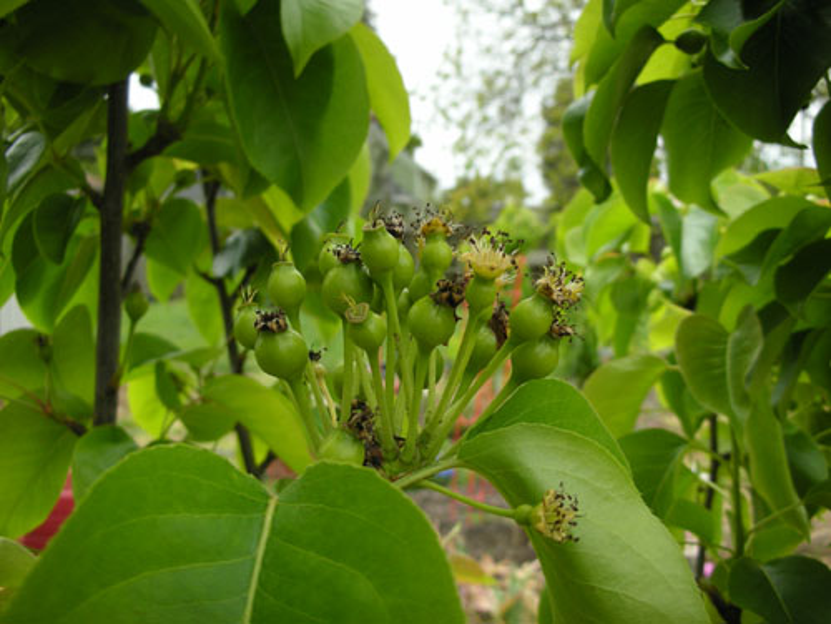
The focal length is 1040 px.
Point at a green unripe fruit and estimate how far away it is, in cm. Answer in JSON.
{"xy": [431, 323], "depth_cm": 22.1}
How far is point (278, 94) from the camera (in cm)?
27.8
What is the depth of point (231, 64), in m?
0.27
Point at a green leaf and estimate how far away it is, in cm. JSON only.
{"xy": [550, 413], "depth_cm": 21.9}
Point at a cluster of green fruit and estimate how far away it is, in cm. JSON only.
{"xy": [408, 336], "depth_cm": 24.1}
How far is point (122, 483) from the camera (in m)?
0.18
